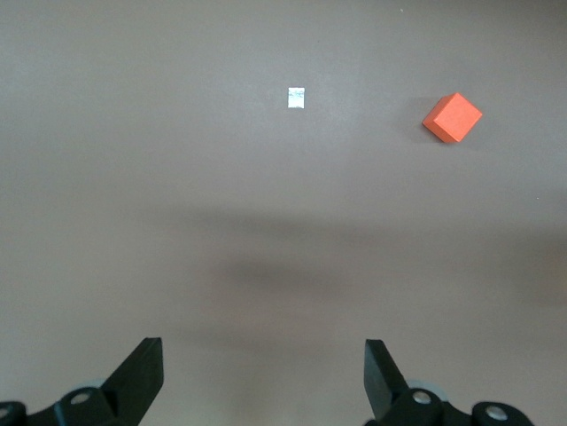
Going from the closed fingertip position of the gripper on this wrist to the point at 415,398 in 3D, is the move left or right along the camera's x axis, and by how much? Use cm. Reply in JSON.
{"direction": "right", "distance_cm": 5.0}

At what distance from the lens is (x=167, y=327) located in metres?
0.603

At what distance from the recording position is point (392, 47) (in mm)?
496

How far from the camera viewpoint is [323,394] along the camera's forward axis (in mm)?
621

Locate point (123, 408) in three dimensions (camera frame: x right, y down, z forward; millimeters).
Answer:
(-55, 65, 116)

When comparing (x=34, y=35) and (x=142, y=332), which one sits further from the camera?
(x=142, y=332)

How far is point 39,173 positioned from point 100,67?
0.657 feet

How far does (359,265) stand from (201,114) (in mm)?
348

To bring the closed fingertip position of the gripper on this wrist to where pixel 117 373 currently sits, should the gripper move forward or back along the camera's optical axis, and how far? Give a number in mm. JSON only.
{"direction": "back", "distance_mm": 47}

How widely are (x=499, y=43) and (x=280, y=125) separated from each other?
336 millimetres

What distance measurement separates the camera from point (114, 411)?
0.320ft

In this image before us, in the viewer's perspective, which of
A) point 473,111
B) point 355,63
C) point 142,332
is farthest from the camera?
point 142,332

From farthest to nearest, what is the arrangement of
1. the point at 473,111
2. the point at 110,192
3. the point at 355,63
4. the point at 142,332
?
the point at 142,332 → the point at 110,192 → the point at 355,63 → the point at 473,111

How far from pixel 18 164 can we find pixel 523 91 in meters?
0.791

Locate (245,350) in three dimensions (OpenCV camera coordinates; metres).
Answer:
(-0.072, 0.236, 0.607)

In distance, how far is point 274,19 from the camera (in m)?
0.493

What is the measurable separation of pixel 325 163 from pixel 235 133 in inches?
5.79

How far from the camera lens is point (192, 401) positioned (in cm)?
63.4

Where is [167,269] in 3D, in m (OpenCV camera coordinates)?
(-0.200, 0.089, 0.580)

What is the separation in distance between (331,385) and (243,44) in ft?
1.924

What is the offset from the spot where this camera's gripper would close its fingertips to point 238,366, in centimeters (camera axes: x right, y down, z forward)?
(-7.5, 20.7, 45.1)

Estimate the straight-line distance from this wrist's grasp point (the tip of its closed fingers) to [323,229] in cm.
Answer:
40.1

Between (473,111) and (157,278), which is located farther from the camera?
(157,278)

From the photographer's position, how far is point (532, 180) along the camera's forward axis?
529mm

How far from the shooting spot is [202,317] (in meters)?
0.596

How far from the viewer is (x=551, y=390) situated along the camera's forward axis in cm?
60.3

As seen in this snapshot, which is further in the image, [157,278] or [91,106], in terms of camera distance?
[157,278]
